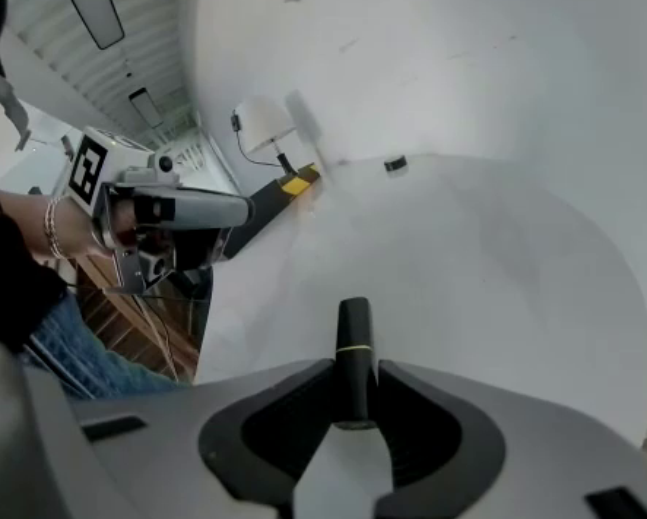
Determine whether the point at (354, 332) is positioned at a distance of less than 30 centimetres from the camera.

yes

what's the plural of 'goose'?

geese

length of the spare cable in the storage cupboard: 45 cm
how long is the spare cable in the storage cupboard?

the spare cable is 45 cm long.

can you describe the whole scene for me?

dark gripper jaws sit at the bottom of the view, in front of a plain whitish surface. on the left, someone in jeans with bracelets on their wrist is holding a device with a black and white square marker on it. behind them there's a white-shaded lamp, a black and yellow object and a ceiling with light panels.

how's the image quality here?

a bit soft, with wide-angle distortion

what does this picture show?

a wide-angle view from a gripper over a pale surface, with a person on the left holding another gripper-like device and a small lamp in the background.

